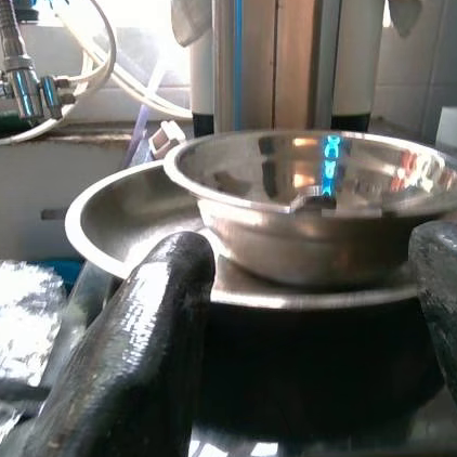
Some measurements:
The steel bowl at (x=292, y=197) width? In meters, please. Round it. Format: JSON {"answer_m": 0.10}
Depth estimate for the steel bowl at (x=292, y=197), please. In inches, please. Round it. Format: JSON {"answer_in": 9}
